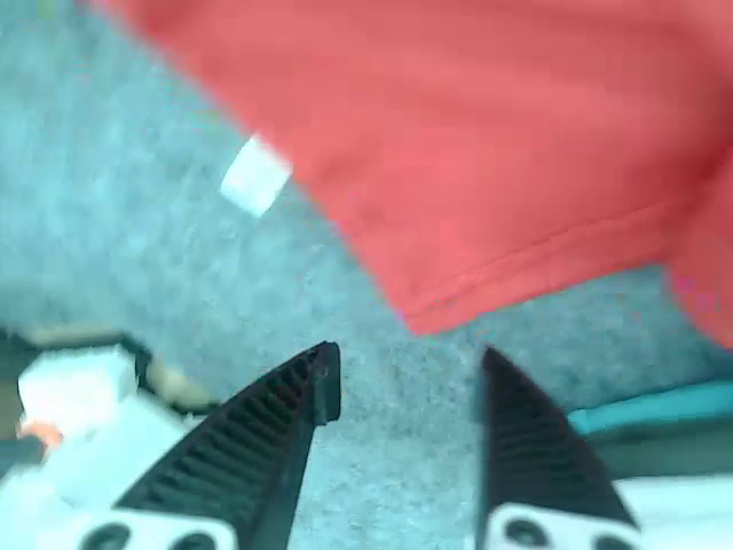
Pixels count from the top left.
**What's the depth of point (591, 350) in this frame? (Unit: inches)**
7.3 inches.

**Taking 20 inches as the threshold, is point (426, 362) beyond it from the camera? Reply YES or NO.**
NO.

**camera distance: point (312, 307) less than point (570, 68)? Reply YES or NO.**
NO.

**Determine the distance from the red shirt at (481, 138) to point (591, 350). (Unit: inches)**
3.5 inches.

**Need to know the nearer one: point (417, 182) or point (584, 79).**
Point (584, 79).

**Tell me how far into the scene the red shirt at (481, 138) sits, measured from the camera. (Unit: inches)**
5.9 inches.

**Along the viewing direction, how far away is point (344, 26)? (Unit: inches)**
5.5 inches.

